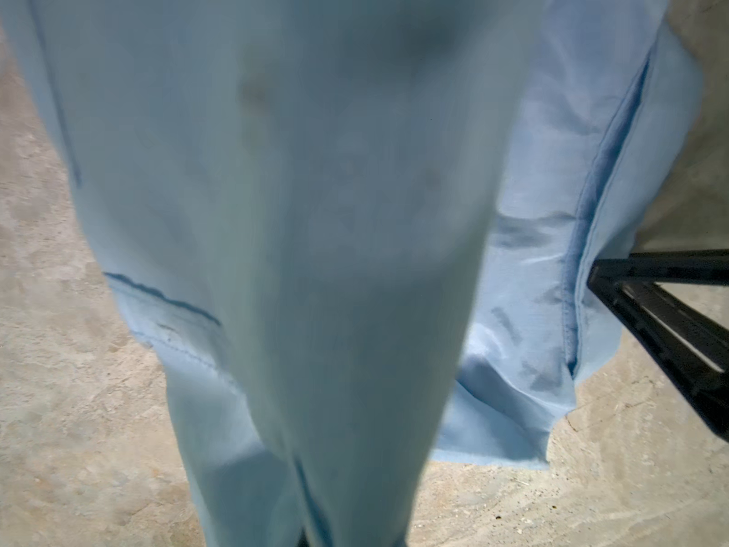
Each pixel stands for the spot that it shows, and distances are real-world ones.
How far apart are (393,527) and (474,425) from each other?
0.08m

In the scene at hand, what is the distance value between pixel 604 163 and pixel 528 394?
0.12 m

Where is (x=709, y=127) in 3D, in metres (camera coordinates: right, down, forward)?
(0.163, -0.065, 0.157)

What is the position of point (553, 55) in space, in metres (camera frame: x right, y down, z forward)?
(0.080, -0.087, 0.138)

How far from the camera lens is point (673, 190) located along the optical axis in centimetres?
16.7

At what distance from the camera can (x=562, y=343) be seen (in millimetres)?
179

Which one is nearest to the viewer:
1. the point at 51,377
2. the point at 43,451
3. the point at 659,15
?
the point at 659,15

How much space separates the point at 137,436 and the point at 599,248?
0.34 meters

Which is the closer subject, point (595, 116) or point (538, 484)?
point (595, 116)

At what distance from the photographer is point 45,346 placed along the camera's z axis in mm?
211

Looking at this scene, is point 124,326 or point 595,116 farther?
point 124,326

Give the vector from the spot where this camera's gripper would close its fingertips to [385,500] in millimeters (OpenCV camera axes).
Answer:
(15, 38, 38)

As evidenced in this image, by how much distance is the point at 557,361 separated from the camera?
0.18 m

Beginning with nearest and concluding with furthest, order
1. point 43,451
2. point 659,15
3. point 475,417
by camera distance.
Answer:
1. point 659,15
2. point 475,417
3. point 43,451

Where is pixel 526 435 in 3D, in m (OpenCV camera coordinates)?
(0.101, 0.095, 0.198)

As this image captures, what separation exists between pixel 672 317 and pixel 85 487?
446 mm

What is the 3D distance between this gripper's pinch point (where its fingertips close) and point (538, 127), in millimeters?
154

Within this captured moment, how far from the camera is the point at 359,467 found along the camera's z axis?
84 millimetres

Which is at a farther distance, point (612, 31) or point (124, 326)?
point (124, 326)

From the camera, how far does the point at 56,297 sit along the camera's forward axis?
198 millimetres

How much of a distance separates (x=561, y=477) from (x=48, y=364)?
1.299ft

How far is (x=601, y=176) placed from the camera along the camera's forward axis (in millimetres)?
154

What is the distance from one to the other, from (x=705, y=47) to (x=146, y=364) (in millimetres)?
353

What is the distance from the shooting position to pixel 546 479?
0.24 meters

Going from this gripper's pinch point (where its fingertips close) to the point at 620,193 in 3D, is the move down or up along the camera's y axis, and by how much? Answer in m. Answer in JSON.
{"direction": "up", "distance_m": 0.089}

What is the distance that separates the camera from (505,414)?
0.645ft

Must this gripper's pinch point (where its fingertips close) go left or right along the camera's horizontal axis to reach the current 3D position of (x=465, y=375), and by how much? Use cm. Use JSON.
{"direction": "right", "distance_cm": 6.9}
